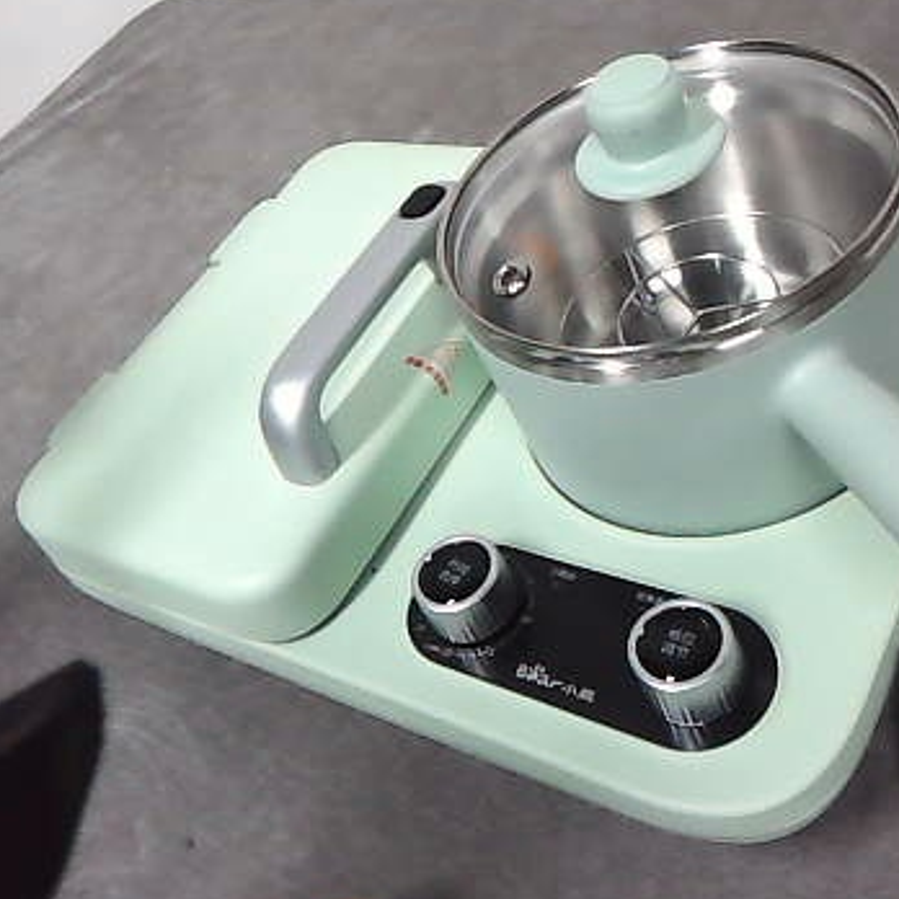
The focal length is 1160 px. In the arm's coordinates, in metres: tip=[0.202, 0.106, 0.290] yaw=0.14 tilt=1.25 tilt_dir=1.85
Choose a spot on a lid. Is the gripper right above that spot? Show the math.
Lid: at (696, 200)
Where the gripper would land: below the picture
Error right in the picture ~ 0.024 m
Error up in the picture ~ 0.262 m
Picture right, in the arm's axes = (cos(yaw), sin(yaw)) = (cos(0.14), sin(0.14)) = (0.990, 0.140)
Picture up, in the arm's axes = (-sin(yaw), cos(yaw)) = (-0.140, 0.990)
Move = error right * picture right + error up * picture up = 0.024 * (0.990, 0.140) + 0.262 * (-0.140, 0.990) = (-0.013, 0.263) m
Target = tip + move = (0.202, 0.106) + (-0.013, 0.263) = (0.189, 0.369) m
Length of the move = sqrt((-0.013)**2 + 0.263**2) = 0.263 m
Lined up (within 0.02 m)? 0.263 >= 0.02, so no
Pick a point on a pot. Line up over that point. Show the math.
Pot: at (678, 257)
Where the gripper would land: below the picture
Error right in the picture ~ 0.013 m
Error up in the picture ~ 0.254 m
Picture right, in the arm's axes = (cos(yaw), sin(yaw)) = (cos(0.14), sin(0.14)) = (0.990, 0.140)
Picture up, in the arm's axes = (-sin(yaw), cos(yaw)) = (-0.140, 0.990)
Move = error right * picture right + error up * picture up = 0.013 * (0.990, 0.140) + 0.254 * (-0.140, 0.990) = (-0.023, 0.253) m
Target = tip + move = (0.202, 0.106) + (-0.023, 0.253) = (0.179, 0.359) m
Length of the move = sqrt((-0.023)**2 + 0.253**2) = 0.254 m
Lined up already (within 0.02 m)? 0.254 >= 0.02, so no
